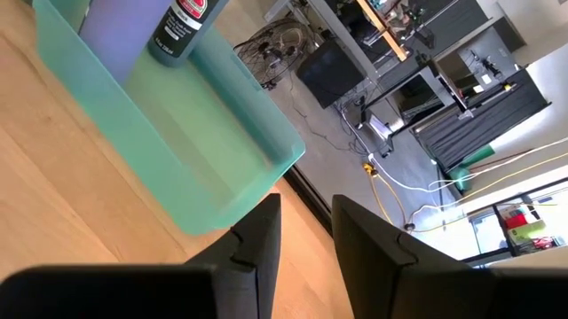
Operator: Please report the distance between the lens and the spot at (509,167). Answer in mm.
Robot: 4202 mm
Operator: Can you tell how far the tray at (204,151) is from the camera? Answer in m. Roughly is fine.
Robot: 0.34 m
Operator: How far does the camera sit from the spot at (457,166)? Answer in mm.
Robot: 4761 mm
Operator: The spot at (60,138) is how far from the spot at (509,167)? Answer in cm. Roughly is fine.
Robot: 531 cm
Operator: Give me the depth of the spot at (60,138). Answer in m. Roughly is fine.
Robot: 0.24 m
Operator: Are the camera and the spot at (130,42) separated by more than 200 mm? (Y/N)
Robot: Y
